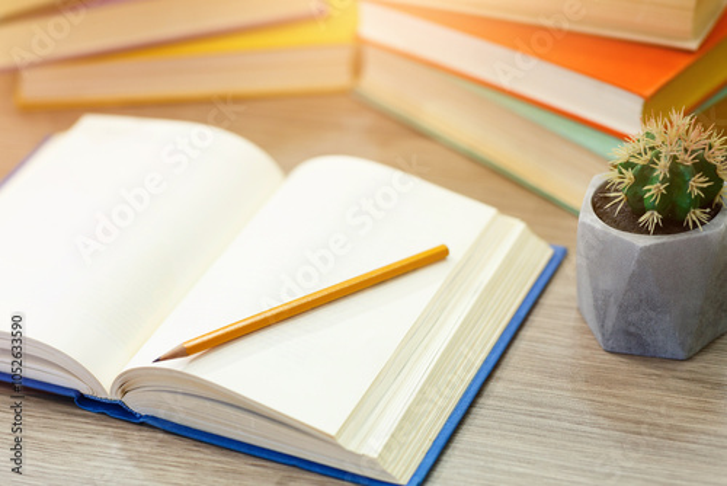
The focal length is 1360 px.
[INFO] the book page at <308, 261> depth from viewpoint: 71.8 cm
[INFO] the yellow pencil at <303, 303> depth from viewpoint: 68.6 cm
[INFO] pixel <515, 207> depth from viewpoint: 82.4 cm
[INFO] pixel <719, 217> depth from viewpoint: 66.2 cm
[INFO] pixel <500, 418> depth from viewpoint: 67.5 cm
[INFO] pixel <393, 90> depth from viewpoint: 93.3 cm
